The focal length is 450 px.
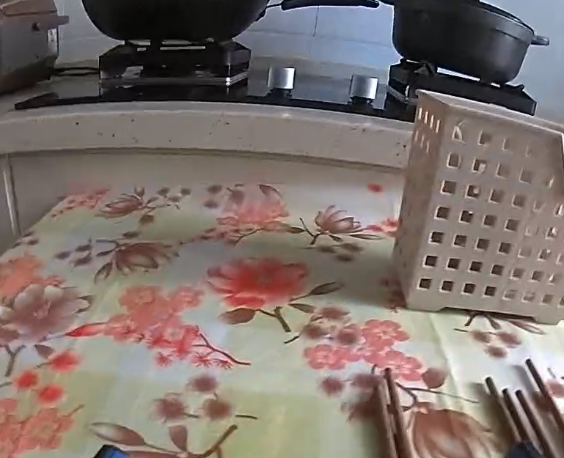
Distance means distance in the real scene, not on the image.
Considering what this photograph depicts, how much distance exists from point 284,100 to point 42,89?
480 mm

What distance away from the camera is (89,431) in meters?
0.19

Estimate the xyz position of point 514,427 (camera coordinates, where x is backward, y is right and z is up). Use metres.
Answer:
(-0.203, 0.126, -0.103)

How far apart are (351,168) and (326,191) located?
0.118 feet

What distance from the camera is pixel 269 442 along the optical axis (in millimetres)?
198

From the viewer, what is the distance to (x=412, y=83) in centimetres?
63.4

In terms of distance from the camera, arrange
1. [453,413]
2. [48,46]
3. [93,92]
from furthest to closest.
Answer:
[48,46]
[93,92]
[453,413]

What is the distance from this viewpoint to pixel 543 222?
10.77 inches

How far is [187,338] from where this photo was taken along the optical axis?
26.8cm

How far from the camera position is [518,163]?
26.0 centimetres

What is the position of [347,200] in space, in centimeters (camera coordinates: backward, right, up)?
(-47.5, 6.8, 3.1)

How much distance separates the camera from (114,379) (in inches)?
9.06

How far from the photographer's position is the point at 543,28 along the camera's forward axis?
0.89m

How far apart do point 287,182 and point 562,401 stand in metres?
0.34

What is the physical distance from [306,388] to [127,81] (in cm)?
57.5

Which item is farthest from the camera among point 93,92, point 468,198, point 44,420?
point 93,92

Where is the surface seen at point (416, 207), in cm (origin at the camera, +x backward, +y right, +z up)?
(-31.0, 9.4, 1.7)

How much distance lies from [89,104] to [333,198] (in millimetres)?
315

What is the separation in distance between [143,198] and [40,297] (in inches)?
7.47

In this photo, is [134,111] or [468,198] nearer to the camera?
[468,198]

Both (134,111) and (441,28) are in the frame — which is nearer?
(134,111)

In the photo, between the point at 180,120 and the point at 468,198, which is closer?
the point at 468,198

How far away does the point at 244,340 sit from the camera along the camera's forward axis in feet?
0.88
